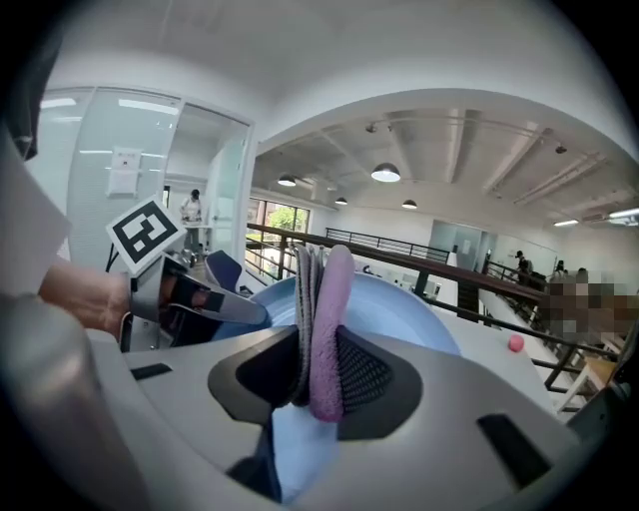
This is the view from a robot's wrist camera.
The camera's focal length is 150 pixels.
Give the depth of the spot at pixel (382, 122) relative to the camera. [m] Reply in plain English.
It's about 2.27 m away.

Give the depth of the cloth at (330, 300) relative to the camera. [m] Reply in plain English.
It's about 0.10 m away.

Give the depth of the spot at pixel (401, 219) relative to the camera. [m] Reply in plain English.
It's about 5.80 m away.

